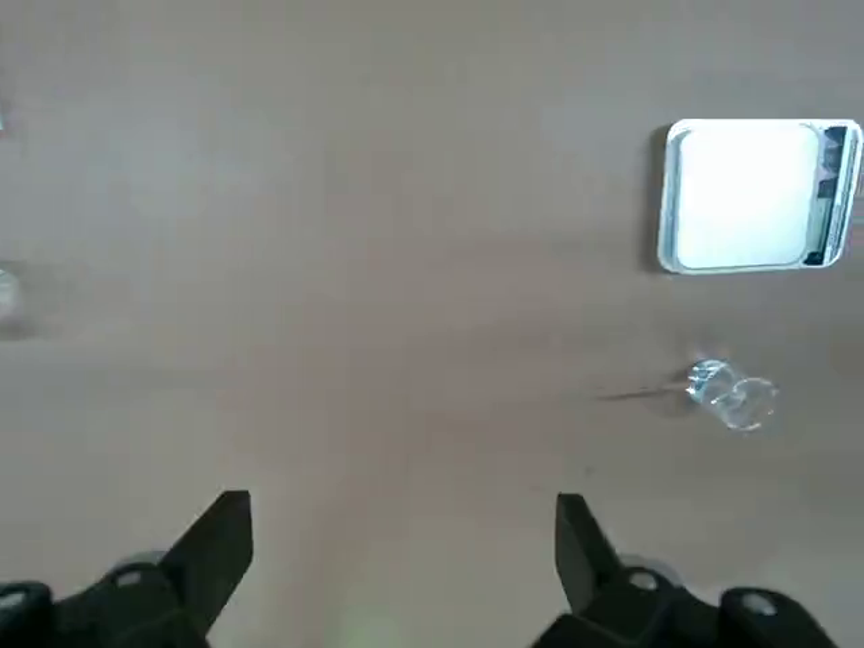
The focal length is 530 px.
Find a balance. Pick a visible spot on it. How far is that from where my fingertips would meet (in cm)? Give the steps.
Where the fingertips would meet: pixel (406, 501), depth: about 15.6 cm
Balance: pixel (755, 196), depth: about 51.3 cm
Ahead = object depth - fingertip depth = 51.3 - 15.6 = 35.7 cm
Right of the fingertips: about 32.5 cm
Down from the fingertips: about -18.4 cm
Straight-line distance = sqrt(ahead^2 + right^2 + down^2) = sqrt(35.7^2 + 32.5^2 + (-18.4)^2) = 51.7 cm
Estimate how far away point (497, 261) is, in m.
0.54
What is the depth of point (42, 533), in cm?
57.5
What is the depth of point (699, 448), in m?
0.62
